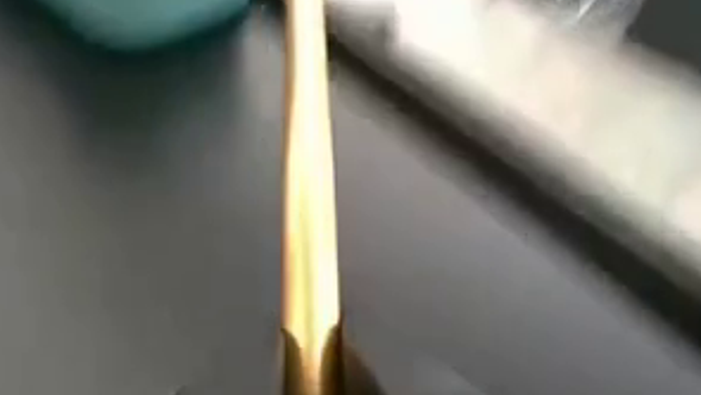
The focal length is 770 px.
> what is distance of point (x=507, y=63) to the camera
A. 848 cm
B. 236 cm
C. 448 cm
B
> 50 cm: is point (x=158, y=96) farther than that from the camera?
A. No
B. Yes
A
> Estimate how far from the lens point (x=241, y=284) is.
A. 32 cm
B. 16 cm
A
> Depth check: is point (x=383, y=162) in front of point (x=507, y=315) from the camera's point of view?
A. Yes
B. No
B
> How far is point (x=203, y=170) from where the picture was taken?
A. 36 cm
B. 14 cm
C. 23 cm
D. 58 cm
A
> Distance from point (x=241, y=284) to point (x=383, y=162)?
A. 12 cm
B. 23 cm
A
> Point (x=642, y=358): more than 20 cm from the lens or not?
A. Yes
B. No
A
